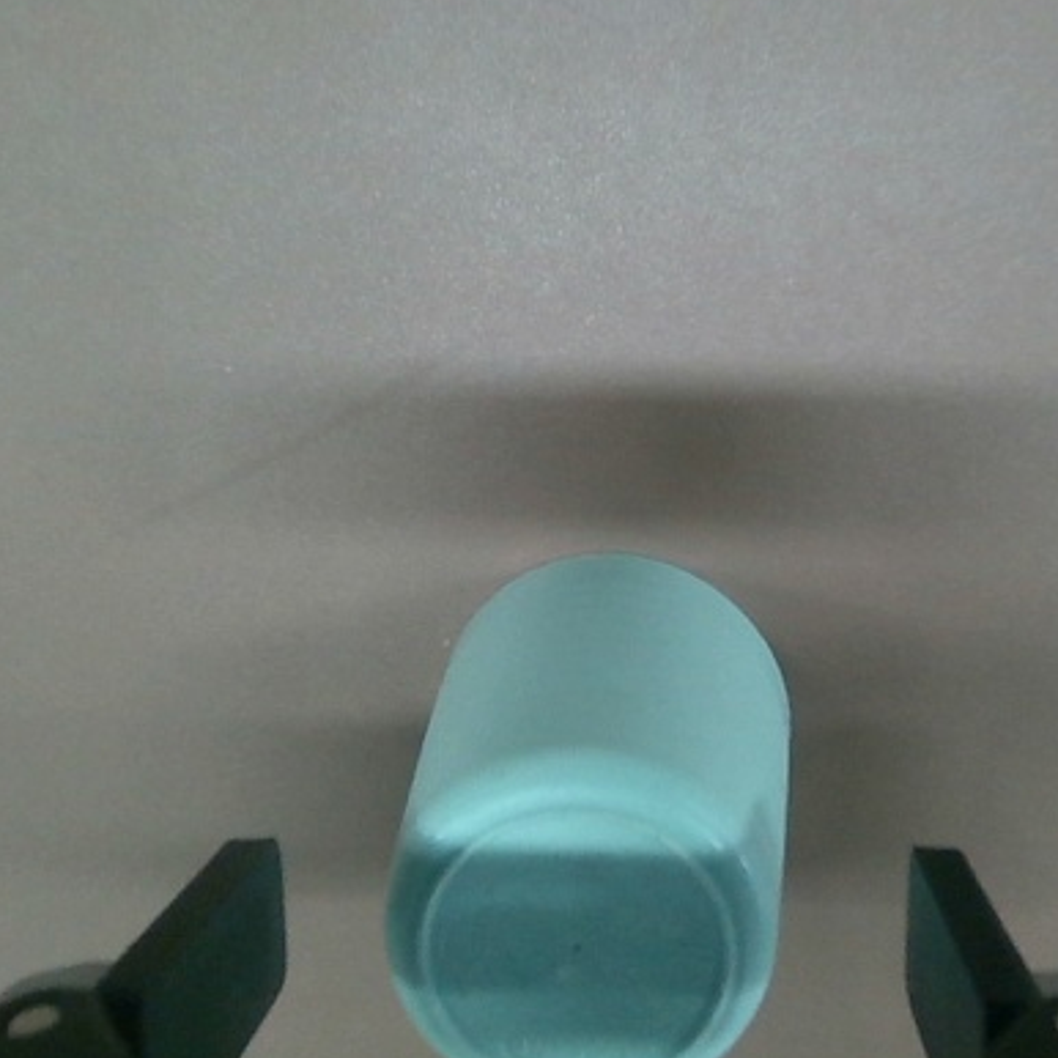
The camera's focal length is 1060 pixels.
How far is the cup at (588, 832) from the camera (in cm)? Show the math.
Actual size ≈ 5.6 cm
Edge pixels: (405, 812), (783, 854)
Size in the image = sqrt((783 - 405)^2 + (854 - 812)^2) = 380 px
Depth = focal length * actual size / size in the image = 1060 * 5.6 / 380 = 15.6 cm
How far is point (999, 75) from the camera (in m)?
0.203
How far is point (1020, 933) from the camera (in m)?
0.233
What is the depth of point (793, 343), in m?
0.212
